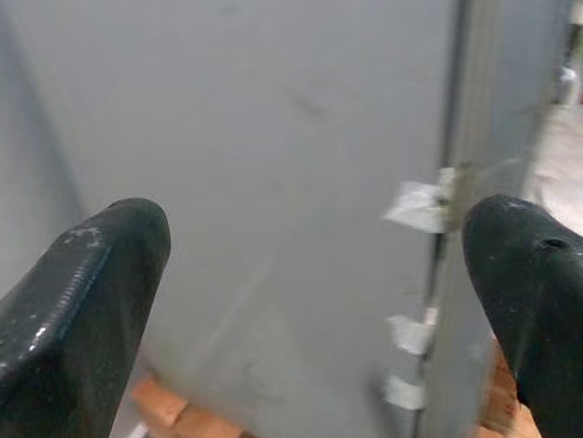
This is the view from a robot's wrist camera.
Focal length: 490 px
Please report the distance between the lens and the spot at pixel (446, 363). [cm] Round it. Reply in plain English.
The estimated depth of the spot at pixel (446, 363) from the camera is 41 centimeters.
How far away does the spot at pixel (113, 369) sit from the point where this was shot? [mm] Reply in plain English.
The camera sees the spot at pixel (113, 369) at a depth of 74 millimeters.
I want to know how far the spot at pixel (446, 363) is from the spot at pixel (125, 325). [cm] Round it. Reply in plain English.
The 3D distance between the spot at pixel (446, 363) and the spot at pixel (125, 325) comes to 38 centimeters.
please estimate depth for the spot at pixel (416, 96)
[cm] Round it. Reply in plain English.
The camera is separated from the spot at pixel (416, 96) by 27 centimeters.
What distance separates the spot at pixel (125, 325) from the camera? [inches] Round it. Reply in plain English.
From the viewpoint of this photo, the spot at pixel (125, 325) is 3 inches away.
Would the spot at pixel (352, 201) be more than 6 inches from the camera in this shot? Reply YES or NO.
YES
